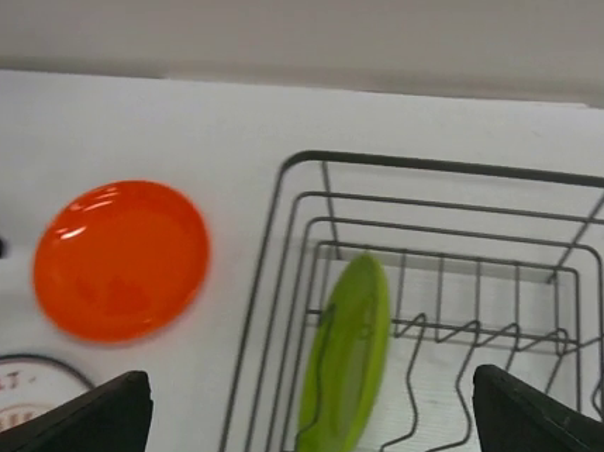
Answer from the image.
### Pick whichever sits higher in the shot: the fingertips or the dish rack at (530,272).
The dish rack at (530,272).

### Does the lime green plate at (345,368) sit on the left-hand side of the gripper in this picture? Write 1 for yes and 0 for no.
0

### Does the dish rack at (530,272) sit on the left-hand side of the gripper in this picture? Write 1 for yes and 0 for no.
0

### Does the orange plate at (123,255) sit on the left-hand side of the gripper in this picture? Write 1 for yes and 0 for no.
1

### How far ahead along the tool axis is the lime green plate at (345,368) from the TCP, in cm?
Around 10.7cm.

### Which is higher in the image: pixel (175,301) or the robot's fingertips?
Pixel (175,301).

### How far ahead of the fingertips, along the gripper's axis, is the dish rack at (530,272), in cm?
Around 23.7cm.

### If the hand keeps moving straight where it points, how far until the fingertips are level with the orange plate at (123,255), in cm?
Around 26.3cm.

